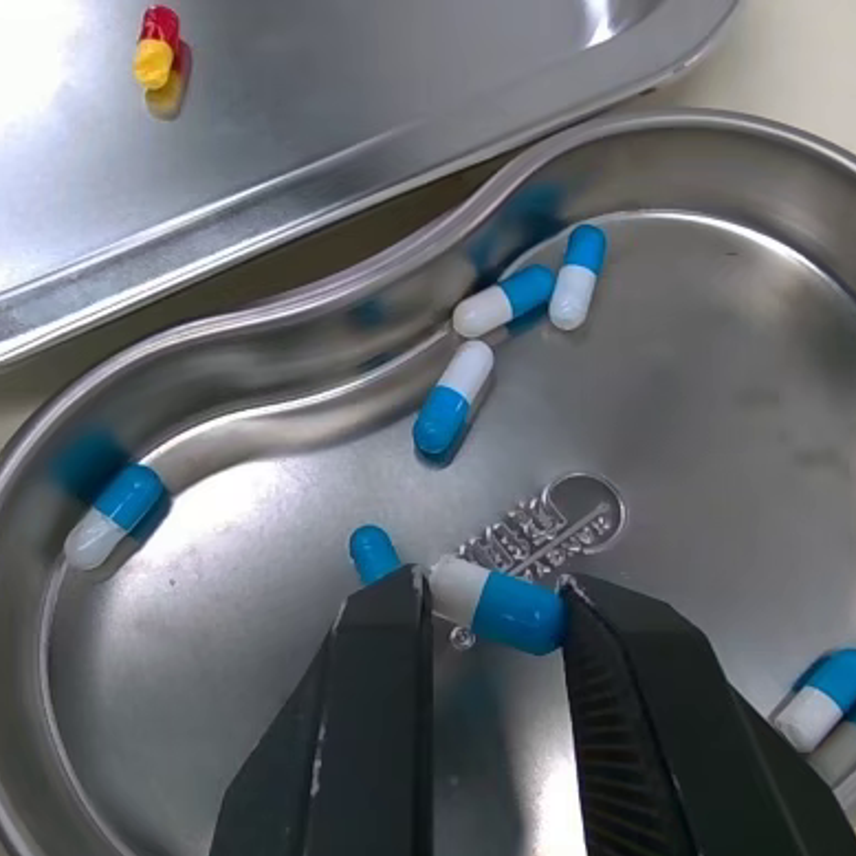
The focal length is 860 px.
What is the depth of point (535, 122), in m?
0.149
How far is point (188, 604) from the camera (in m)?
0.145
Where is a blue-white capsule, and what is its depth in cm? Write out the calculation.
Pixel: (586, 251)
Opposite edges: (562, 329), (592, 227)
Size in pixels = sqrt((592 - 562)^2 + (329 - 227)^2) = 106 px
Actual size ≈ 2.1 cm
Distance from the camera = focal length * actual size / size in pixels = 860 * 2.1 / 106 = 17.0 cm
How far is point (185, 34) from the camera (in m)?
0.185
